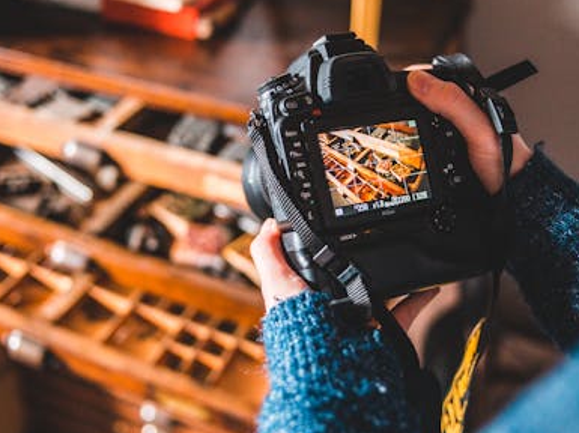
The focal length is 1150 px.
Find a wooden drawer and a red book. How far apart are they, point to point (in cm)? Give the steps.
Wooden drawer: pixel (86, 131), depth ≈ 142.7 cm
Red book: pixel (184, 17), depth ≈ 151.9 cm
Gap in the image plane ≈ 19.4 cm
Depth gap = 151.9 - 142.7 = 9.2 cm
Total distance = √(gap in the image plane² + depth gap²) = √(19.4² + 9.2²) = 21.5 cm
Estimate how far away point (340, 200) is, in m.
1.13
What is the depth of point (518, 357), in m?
1.91
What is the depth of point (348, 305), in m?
1.09
